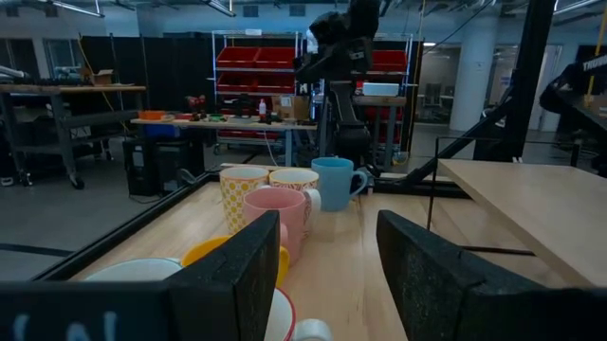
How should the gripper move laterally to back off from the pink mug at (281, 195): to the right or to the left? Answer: right
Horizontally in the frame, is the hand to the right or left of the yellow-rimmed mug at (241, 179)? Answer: right
